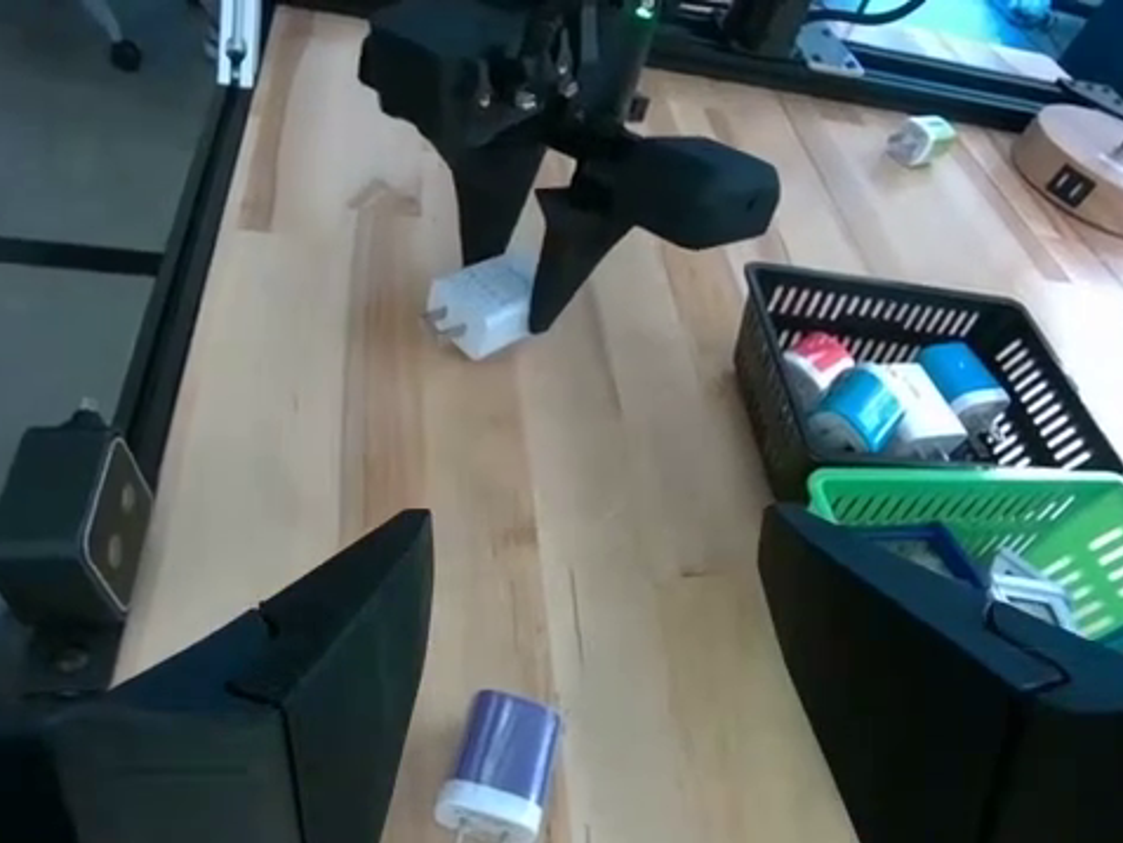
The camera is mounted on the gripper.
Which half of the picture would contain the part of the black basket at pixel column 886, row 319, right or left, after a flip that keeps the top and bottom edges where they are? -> left
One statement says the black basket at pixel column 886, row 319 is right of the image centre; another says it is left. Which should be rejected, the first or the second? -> the second
